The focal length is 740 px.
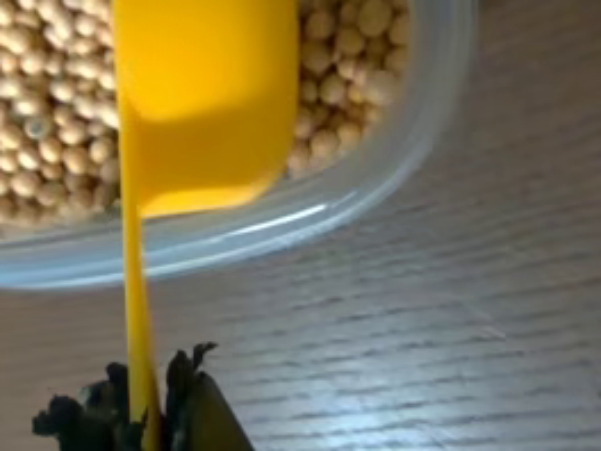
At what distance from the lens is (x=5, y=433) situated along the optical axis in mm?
274

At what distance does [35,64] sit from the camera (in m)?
0.180

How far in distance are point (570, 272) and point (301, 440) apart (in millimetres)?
91

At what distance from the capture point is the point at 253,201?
0.150 m

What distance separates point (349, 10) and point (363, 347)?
0.342ft

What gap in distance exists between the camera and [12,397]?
0.884ft

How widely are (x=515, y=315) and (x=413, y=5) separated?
0.337 feet

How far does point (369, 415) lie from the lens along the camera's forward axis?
0.742 ft

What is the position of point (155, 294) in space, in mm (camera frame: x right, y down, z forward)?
(-48, 23, 241)

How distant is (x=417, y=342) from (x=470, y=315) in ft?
0.053

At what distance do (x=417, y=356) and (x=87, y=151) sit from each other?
107 mm

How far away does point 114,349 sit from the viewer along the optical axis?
0.250 metres

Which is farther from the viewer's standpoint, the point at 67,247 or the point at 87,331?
the point at 87,331

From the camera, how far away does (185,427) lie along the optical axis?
7.8 centimetres

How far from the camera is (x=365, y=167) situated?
0.141 meters

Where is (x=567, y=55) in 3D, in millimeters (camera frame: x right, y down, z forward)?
(63, -41, 193)

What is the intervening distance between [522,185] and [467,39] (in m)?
0.080

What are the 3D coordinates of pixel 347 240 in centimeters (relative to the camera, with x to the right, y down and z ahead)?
(1.2, 0.4, 21.8)

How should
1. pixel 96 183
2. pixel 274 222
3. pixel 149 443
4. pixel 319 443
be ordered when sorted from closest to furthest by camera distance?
pixel 149 443
pixel 274 222
pixel 96 183
pixel 319 443

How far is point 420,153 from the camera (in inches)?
5.34

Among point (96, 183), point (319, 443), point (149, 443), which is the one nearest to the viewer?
point (149, 443)

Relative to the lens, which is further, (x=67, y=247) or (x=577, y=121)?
(x=577, y=121)

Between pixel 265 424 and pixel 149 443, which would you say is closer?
pixel 149 443
